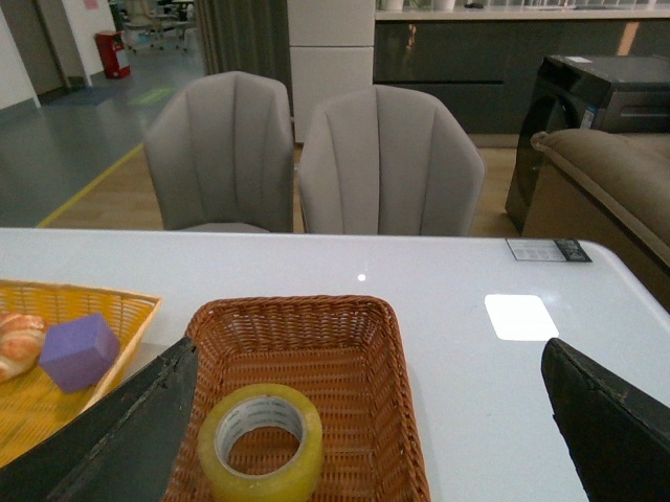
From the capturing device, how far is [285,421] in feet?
1.38

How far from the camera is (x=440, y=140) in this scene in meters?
1.03

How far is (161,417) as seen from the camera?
0.08 m

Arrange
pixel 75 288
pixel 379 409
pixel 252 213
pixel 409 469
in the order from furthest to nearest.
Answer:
1. pixel 252 213
2. pixel 75 288
3. pixel 379 409
4. pixel 409 469

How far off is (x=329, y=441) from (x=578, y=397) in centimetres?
38.3

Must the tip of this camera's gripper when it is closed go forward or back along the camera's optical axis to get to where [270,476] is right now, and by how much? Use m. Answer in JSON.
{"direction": "forward", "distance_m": 0.239}

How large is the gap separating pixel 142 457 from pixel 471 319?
0.59 metres

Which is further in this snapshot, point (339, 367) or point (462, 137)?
point (462, 137)

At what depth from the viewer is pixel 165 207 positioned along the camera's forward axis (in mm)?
1335

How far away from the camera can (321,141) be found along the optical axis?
1.02 meters

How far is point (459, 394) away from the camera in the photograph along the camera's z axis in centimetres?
48.9

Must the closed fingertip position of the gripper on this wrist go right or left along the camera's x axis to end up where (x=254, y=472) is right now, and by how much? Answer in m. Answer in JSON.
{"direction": "left", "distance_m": 0.086}

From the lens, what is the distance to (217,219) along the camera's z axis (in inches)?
55.73

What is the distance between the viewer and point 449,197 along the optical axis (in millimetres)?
1069

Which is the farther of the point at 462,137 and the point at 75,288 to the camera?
the point at 462,137

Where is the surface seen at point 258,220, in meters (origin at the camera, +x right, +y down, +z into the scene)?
(-0.252, -0.118, 1.363)

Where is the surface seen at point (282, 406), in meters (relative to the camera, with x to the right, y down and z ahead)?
(-0.052, 0.147, 0.408)

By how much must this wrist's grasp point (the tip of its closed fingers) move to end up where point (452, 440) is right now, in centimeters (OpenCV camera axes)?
(11.7, 17.4, 34.0)

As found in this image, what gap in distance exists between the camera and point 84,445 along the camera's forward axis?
0.07m

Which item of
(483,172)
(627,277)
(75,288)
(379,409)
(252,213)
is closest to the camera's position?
(379,409)

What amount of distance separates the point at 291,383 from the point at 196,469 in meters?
0.13

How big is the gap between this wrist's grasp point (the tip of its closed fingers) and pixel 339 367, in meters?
0.42

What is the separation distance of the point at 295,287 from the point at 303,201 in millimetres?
396

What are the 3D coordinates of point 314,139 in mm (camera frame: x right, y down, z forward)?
(-50, -283, 1011)

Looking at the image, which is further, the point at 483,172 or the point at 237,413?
the point at 483,172

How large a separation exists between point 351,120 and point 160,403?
102.3 centimetres

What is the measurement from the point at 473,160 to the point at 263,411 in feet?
2.69
